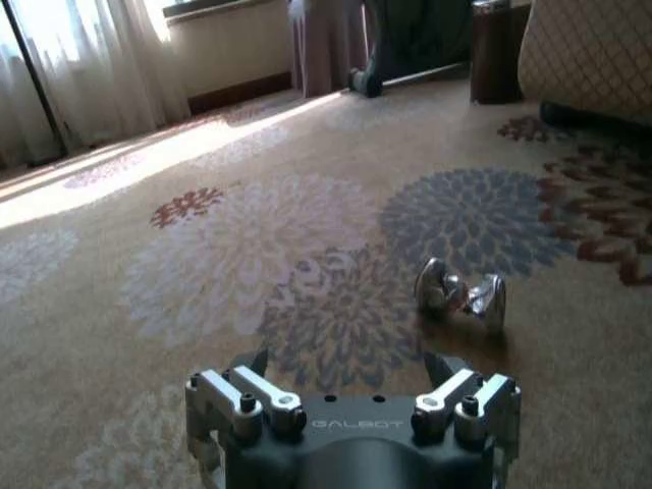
> the spot at pixel column 65, row 421 vs the spot at pixel column 178, row 78, which is further away
The spot at pixel column 178, row 78
> Let me know the depth of the spot at pixel column 356, row 124. In inches, please.
Roughly 49.8 in
> Depth to the spot at pixel column 373, row 268, please. In inches, please.
Roughly 21.8 in
> What distance separates the spot at pixel column 525, row 147 from the camera in inches?
Roughly 31.8 in
